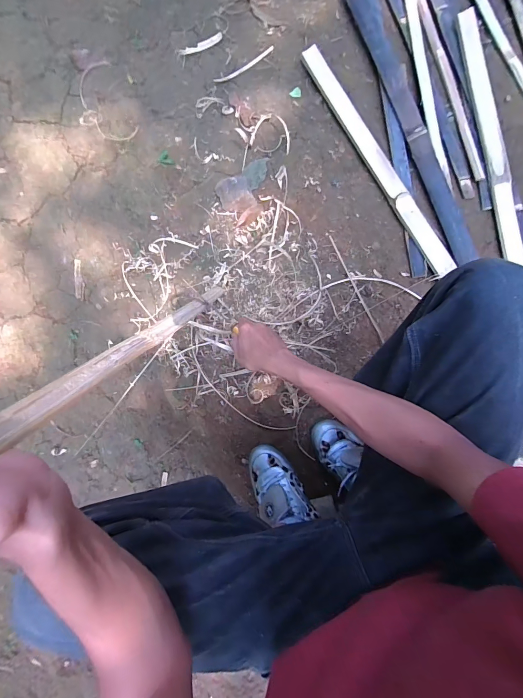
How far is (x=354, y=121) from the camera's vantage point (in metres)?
0.791

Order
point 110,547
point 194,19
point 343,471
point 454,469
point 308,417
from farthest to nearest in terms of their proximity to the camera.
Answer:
1. point 194,19
2. point 308,417
3. point 343,471
4. point 454,469
5. point 110,547

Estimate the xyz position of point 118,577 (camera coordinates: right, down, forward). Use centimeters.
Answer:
(-10.3, 16.4, 24.3)

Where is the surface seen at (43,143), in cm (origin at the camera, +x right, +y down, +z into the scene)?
(-52.9, -49.9, 82.2)

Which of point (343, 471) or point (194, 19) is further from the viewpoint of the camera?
point (194, 19)

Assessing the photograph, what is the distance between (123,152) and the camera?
820 millimetres

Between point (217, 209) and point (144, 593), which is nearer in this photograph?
point (144, 593)

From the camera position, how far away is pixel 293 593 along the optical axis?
0.428m

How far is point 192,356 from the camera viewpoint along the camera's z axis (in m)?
0.760

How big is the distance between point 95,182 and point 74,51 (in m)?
0.344

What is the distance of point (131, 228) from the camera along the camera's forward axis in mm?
809

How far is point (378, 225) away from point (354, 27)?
49.0cm

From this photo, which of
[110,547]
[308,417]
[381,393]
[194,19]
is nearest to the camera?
[110,547]

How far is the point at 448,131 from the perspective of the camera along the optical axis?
0.797m

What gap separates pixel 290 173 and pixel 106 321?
55.7cm

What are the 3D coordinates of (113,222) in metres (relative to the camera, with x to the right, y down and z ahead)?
(-0.353, -0.301, 0.808)

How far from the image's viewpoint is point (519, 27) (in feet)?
2.624

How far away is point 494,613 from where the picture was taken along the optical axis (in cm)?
24.7

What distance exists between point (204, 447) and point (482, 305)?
60.6cm

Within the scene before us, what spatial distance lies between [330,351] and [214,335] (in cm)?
26.2

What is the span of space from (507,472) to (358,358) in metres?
0.484

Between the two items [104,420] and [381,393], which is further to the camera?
[104,420]

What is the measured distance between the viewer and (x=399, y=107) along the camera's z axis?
77.6cm
